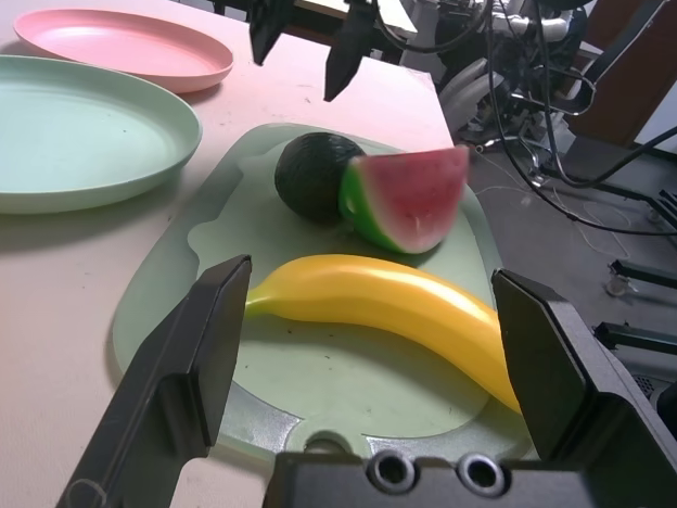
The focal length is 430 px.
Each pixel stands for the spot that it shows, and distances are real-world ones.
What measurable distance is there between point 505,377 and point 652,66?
12.550 feet

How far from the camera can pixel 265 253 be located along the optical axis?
25.4cm

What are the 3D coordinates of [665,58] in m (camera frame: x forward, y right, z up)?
(2.990, 2.289, 1.372)

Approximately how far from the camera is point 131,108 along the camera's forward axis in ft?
1.134

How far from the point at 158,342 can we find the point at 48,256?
0.561ft

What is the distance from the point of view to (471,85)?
1558 mm

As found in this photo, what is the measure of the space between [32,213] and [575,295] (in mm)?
1900

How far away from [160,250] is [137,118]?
162 millimetres

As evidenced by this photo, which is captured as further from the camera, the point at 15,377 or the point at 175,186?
the point at 175,186

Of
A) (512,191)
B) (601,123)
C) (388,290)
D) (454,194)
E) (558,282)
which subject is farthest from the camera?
(601,123)

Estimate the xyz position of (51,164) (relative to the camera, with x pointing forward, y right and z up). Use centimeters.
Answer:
(26.8, -18.1, 5.7)

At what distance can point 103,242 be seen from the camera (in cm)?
23.0

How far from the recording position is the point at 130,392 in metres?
0.073

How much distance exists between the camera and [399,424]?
181mm

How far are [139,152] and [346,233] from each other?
0.160 m

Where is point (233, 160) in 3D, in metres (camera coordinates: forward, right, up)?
(0.333, -0.081, 0.073)

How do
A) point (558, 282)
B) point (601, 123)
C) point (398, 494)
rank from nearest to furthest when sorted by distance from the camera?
point (398, 494)
point (558, 282)
point (601, 123)

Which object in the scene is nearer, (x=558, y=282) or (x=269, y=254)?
(x=269, y=254)

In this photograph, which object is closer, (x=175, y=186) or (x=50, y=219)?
(x=50, y=219)

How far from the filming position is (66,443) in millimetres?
149

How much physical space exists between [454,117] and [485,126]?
937 mm

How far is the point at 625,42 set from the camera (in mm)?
2323

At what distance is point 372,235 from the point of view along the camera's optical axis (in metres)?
0.259
